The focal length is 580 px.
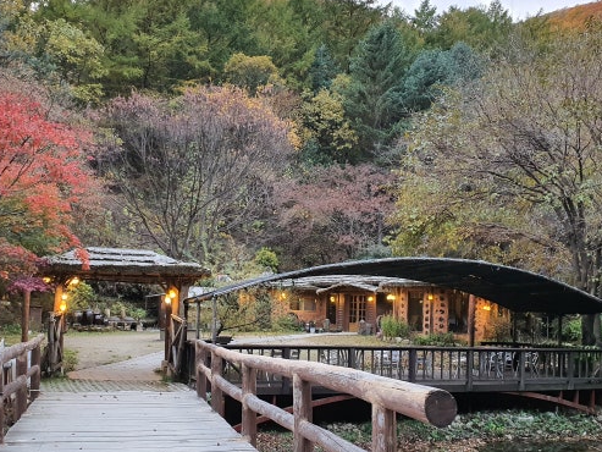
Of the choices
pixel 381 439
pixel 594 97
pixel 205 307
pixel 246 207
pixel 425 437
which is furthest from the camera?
pixel 246 207

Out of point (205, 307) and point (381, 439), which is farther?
point (205, 307)

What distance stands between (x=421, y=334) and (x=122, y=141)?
14.1 m

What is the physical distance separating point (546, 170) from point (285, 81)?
17596mm

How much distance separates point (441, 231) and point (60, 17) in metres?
19.5

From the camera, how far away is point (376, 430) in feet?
8.92

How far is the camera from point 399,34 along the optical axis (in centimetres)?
3232

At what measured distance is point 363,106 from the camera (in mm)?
30592

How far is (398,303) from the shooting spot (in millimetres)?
24815

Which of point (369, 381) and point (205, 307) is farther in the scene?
point (205, 307)

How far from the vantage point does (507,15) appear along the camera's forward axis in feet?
123

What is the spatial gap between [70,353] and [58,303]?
126 inches

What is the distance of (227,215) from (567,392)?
51.2ft

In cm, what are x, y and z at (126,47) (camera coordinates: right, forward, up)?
(-800, 2670, 815)

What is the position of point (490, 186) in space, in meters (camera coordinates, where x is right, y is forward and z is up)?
(5.11, 15.97, 1.05)

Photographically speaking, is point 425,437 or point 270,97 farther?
point 270,97

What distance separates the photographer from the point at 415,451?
1036cm

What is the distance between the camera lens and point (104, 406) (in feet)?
24.8

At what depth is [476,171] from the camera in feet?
51.9

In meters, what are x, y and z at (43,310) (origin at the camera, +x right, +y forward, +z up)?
(-9.64, 21.13, -3.17)

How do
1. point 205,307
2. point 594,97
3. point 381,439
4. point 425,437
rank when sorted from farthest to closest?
1. point 205,307
2. point 594,97
3. point 425,437
4. point 381,439

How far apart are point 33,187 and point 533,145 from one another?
11781 millimetres

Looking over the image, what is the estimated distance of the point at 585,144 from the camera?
14.8 meters
